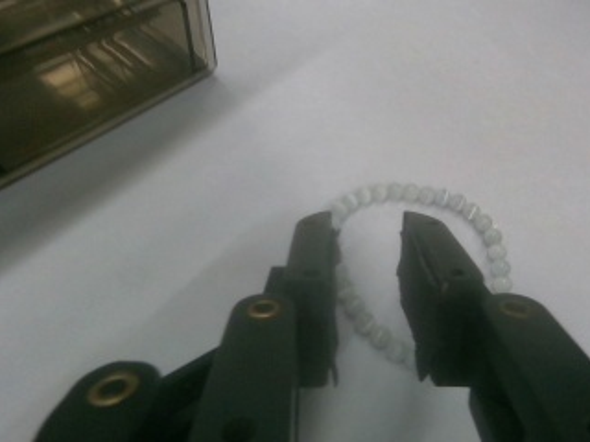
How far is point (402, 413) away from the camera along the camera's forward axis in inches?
4.02

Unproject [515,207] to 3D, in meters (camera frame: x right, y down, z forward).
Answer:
(0.081, -0.005, 0.140)

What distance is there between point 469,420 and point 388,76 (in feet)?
0.444

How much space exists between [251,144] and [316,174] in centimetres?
2.6

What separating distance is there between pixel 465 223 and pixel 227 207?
0.081 meters

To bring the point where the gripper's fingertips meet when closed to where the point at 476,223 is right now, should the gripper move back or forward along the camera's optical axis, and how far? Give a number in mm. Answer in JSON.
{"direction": "forward", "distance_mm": 23}

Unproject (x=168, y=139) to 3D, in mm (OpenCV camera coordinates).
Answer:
(-44, -29, 143)

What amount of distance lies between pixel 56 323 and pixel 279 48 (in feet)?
0.437

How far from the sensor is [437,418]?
102 mm

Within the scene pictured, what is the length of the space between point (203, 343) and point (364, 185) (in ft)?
0.241

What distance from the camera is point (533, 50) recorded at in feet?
0.627

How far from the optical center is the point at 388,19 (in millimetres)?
193

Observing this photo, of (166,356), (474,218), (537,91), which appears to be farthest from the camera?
(537,91)

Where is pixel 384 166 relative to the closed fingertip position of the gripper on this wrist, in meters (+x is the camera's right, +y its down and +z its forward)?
(0.013, -0.026, 0.034)

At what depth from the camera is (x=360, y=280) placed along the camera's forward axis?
0.396ft

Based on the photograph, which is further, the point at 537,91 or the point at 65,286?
the point at 537,91

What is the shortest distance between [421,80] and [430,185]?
0.058 m

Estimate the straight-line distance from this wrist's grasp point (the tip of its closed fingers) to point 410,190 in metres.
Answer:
0.040

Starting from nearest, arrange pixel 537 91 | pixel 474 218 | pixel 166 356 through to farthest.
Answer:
pixel 166 356 → pixel 474 218 → pixel 537 91

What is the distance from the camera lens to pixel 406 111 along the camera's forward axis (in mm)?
161

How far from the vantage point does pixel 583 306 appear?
12.1 centimetres

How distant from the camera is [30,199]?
5.01 inches

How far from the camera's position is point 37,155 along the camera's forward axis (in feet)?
0.426

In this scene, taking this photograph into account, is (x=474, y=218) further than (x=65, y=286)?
Yes

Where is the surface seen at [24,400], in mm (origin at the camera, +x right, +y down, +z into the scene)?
(-64, 43, 99)

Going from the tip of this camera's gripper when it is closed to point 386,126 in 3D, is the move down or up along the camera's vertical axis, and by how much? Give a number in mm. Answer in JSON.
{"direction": "up", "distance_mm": 44}

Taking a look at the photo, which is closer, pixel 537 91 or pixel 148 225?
pixel 148 225
